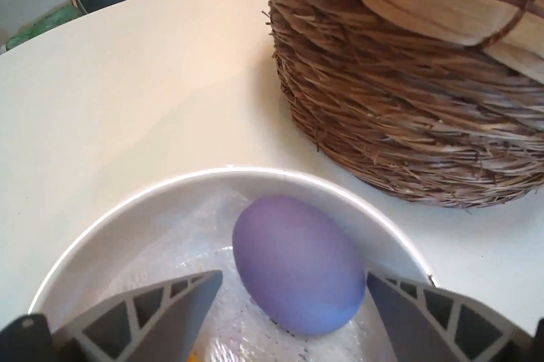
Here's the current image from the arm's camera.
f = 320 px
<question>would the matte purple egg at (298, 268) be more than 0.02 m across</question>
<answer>Yes</answer>
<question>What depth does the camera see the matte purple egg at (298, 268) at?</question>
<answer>Depth: 10.8 cm.</answer>
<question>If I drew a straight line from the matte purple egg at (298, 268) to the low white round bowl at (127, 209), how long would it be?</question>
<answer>Just about 6.3 cm.</answer>
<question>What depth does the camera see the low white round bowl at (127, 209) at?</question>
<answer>About 10.8 cm from the camera.</answer>
